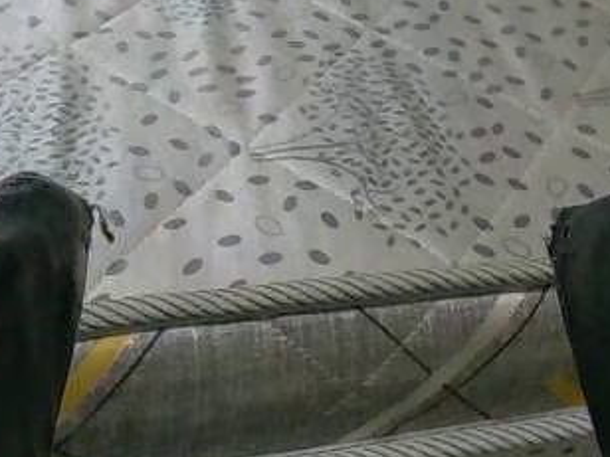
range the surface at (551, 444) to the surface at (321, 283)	13.2 cm.
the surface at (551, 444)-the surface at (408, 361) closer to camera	The surface at (408, 361).
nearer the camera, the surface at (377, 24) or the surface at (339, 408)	The surface at (339, 408).
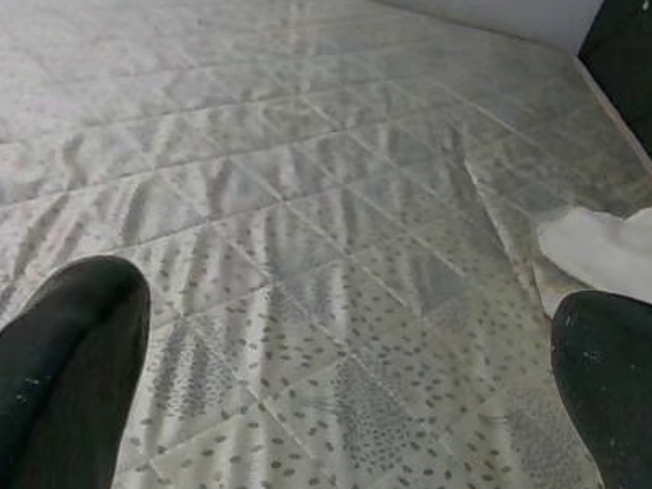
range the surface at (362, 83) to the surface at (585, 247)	48.0 cm.
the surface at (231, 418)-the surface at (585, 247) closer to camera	The surface at (231, 418).
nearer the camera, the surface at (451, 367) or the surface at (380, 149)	The surface at (451, 367).
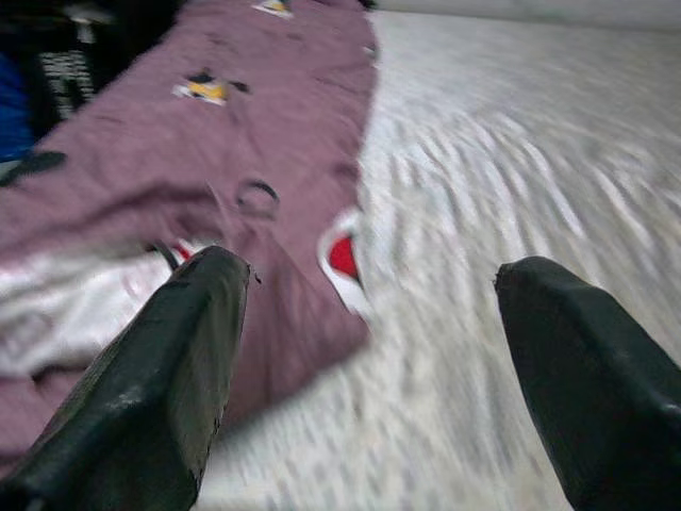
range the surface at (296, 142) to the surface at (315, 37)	46.6 cm.
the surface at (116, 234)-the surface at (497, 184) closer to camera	The surface at (116, 234).
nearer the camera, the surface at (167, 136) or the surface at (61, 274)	The surface at (61, 274).
